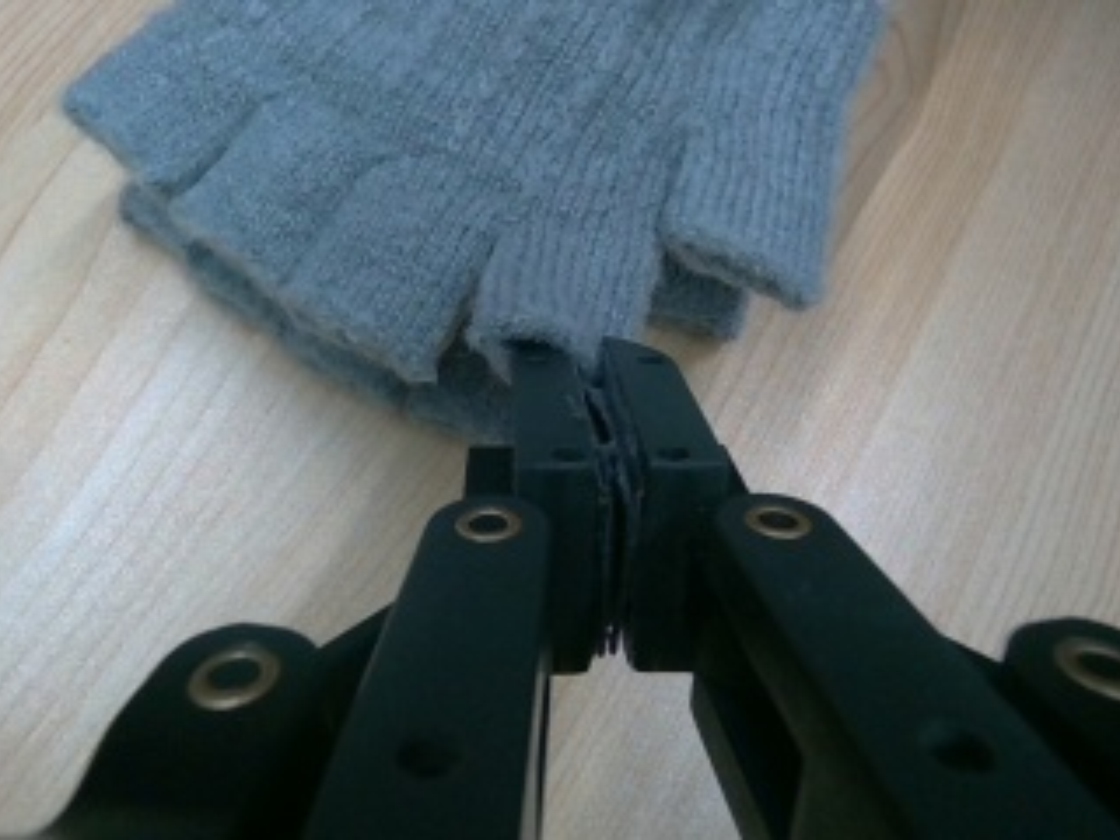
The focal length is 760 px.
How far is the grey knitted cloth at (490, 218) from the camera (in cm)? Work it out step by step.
Physical size ≈ 12.9 cm
Edge pixels: (131, 218), (827, 218)
Size in the image = 827 - 131 = 696 px
Depth = focal length × physical size / size in the image = 760 × 12.9 / 696 = 14.1 cm
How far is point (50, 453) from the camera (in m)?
0.133
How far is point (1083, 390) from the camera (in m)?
0.157
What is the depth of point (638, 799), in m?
0.124
